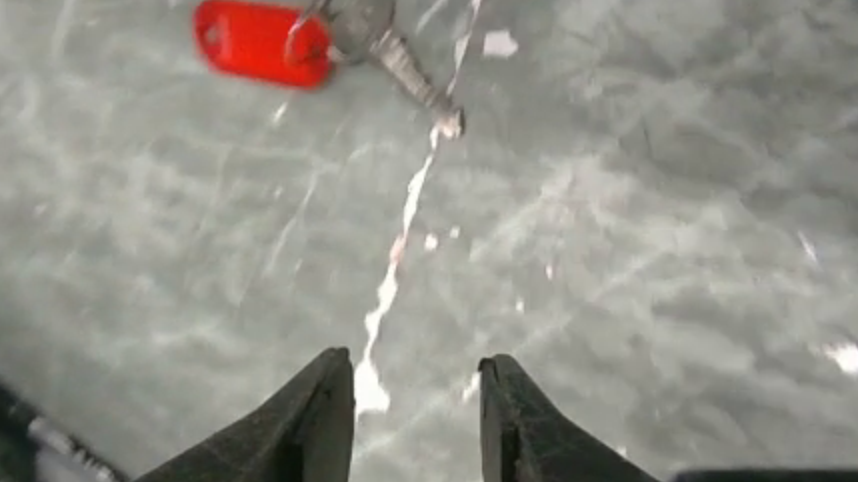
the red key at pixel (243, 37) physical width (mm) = 20
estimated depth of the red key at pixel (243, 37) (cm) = 22.1
